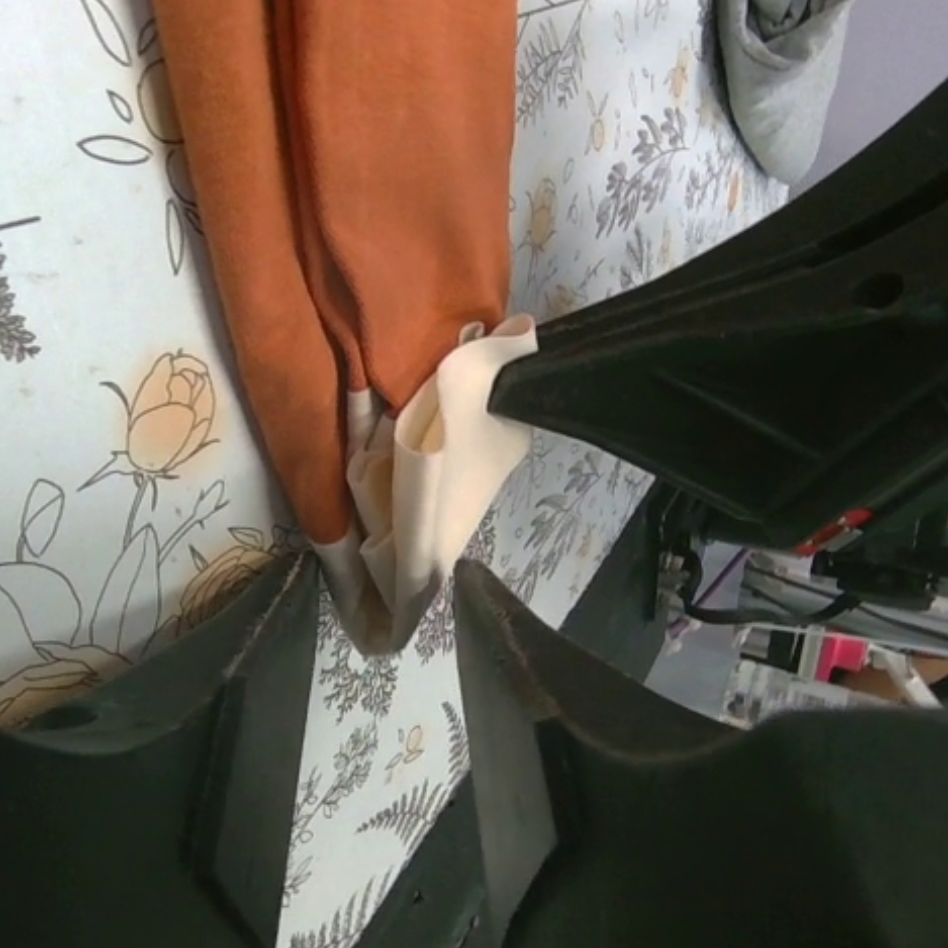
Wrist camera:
How far are you from the grey cloth at pixel (779, 31)? Measure from the fingertips. Measure in centimeters. Write numbers in words.
Thirty-one centimetres.
